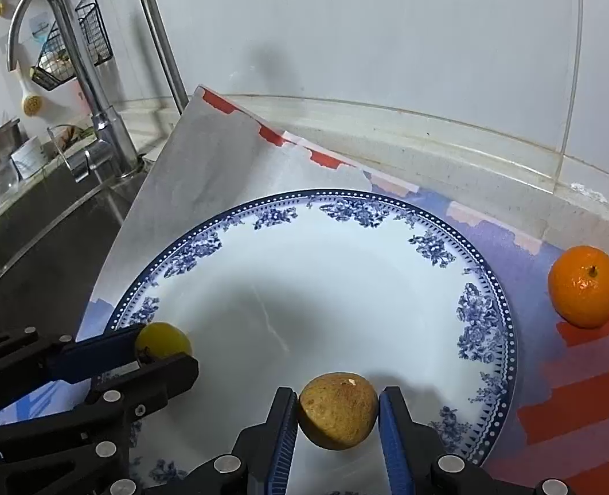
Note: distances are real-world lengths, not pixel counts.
How much distance lies between pixel [474, 133] and pixel [539, 378], point to point? Tell me briefly. Close to 14.4 cm.
Order pixel [74, 471] and pixel [417, 417] by distance to the camera: which is closest? Tell me briefly. Pixel [74, 471] is closest.
pixel [539, 378] or pixel [474, 133] nearer to camera
Tell me briefly. Pixel [539, 378] is nearer the lens.
Report the point-to-point distance between pixel [417, 417] and pixel [501, 227]. Tell me briefly. Roughly 12.7 cm in a straight line.
Which is closest to the camera between pixel [402, 346] and pixel [501, 227]? Tell me briefly. Pixel [402, 346].
Please give distance of pixel [402, 346] from pixel [38, 347]. Tell me briefly. Straight line: 17.3 cm.
Guess how far pixel [38, 347] is from the lens. Tell me briefly. I'd estimate 12.7 cm.
